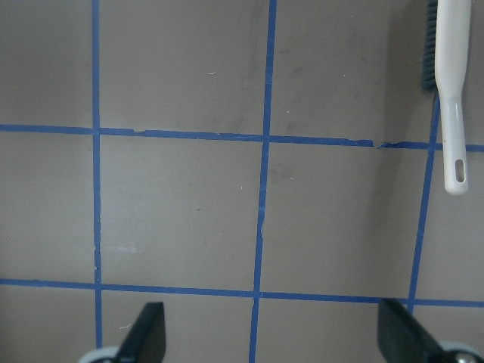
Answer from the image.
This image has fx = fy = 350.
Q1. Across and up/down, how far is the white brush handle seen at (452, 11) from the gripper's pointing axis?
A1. Move the gripper 23.7 centimetres right and 23.5 centimetres up.

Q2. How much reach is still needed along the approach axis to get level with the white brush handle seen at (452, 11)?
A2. 28.8 centimetres ahead.

